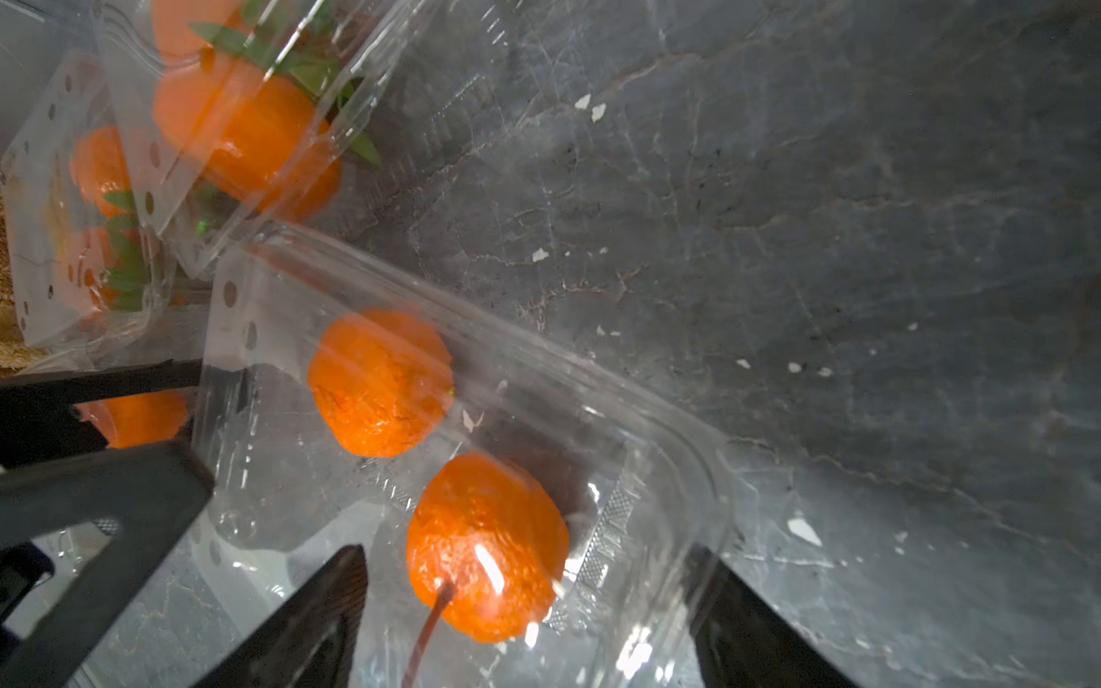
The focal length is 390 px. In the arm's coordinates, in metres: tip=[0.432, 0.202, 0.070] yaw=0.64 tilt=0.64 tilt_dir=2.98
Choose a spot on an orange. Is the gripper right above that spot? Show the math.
Orange: pixel (487, 543)
Going straight down, the gripper lands at: (601, 488)
Gap right in the picture ≈ -0.028 m
Gap up in the picture ≈ -0.010 m
Picture right, in the arm's axes = (cos(yaw), sin(yaw)) = (cos(0.64), sin(0.64)) = (0.802, 0.597)
Picture up, in the arm's axes = (-sin(yaw), cos(yaw)) = (-0.597, 0.802)
Move = gap right × picture right + gap up × picture up = -0.028 × (0.802, 0.597) + (-0.010) × (-0.597, 0.802) = (-0.016, -0.025) m
Goal = tip + move = (0.432, 0.202) + (-0.016, -0.025) = (0.416, 0.177) m
Length of the move = √((-0.016)² + (-0.025)²) = 0.030 m
Lined up (within 0.02 m)? 0.030 ≥ 0.02, so no
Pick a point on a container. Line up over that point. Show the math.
Container: pixel (625, 462)
Going straight down, the gripper lands at: (601, 488)
Gap right in the picture ≈ 0.009 m
Gap up in the picture ≈ 0.011 m
Picture right, in the arm's axes = (cos(yaw), sin(yaw)) = (cos(0.64), sin(0.64)) = (0.802, 0.597)
Picture up, in the arm's axes = (-sin(yaw), cos(yaw)) = (-0.597, 0.802)
Move = gap right × picture right + gap up × picture up = 0.009 × (0.802, 0.597) + 0.011 × (-0.597, 0.802) = (0.001, 0.014) m
Goal = tip + move = (0.432, 0.202) + (0.001, 0.014) = (0.433, 0.216) m
Length of the move = √(0.001² + 0.014²) = 0.014 m
Lined up already (within 0.02 m)? 0.014 < 0.02, so yes
